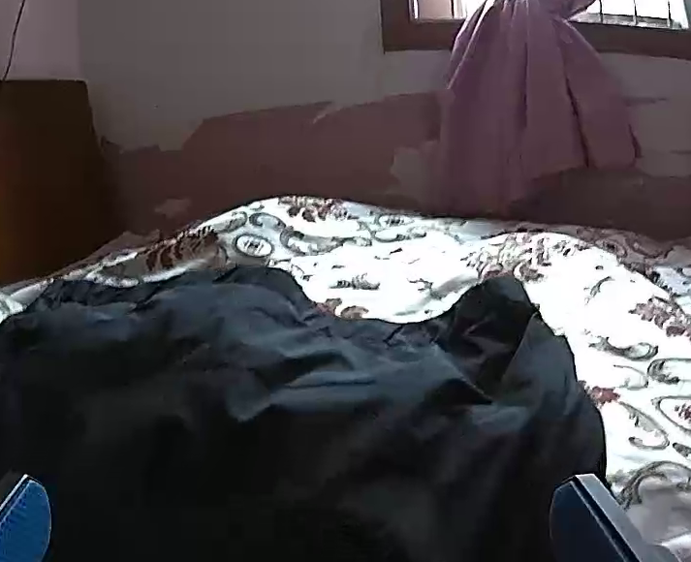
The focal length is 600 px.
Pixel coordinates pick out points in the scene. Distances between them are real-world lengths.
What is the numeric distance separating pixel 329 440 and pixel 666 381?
0.361 m

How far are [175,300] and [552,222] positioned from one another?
112.6cm

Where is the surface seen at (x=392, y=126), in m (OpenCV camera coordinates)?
(0.121, -0.390, 1.477)

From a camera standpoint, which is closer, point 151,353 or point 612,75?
point 151,353

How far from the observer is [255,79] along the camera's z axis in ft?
5.014

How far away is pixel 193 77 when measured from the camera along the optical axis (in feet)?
5.115

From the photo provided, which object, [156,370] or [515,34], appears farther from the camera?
[515,34]

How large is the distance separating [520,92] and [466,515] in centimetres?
119.9

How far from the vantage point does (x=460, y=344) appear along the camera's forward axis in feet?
1.491

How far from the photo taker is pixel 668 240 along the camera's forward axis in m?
1.305

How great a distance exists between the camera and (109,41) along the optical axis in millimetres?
1573

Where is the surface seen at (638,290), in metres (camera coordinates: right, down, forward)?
(0.368, 0.008, 0.686)

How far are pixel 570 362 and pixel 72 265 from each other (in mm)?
1325

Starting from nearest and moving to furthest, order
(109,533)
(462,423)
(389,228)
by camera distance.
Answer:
(109,533)
(462,423)
(389,228)

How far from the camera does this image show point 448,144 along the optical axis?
1.392 metres

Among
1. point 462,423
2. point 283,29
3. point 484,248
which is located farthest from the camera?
point 283,29

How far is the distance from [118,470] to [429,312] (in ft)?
1.705

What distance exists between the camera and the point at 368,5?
55.71 inches

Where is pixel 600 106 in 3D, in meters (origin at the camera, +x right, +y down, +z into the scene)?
(0.608, -0.416, 1.287)

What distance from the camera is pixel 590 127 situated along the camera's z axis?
1296mm

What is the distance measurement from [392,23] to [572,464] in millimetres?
1332

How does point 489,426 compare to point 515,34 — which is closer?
point 489,426

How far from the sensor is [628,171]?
132.0cm
